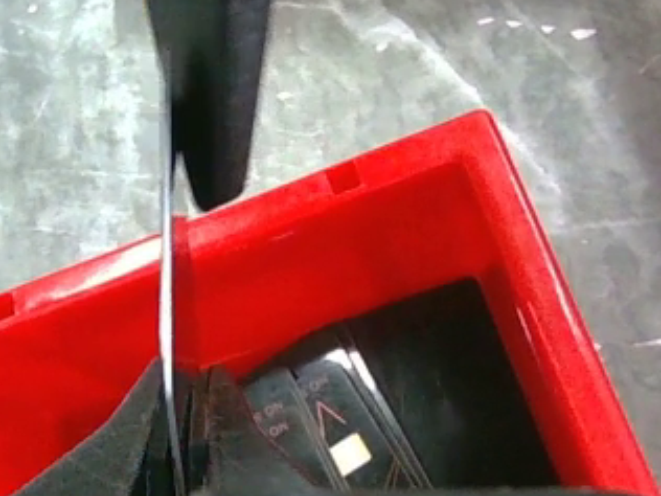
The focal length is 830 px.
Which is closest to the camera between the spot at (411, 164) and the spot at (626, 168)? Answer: The spot at (411, 164)
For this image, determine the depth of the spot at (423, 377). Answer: About 0.237 meters
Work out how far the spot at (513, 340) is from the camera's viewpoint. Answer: About 0.227 meters
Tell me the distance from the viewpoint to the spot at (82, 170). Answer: About 0.297 meters
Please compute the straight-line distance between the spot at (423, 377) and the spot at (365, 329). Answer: About 0.022 meters
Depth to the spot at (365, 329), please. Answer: About 0.246 meters
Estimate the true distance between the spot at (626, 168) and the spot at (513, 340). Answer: About 0.069 meters
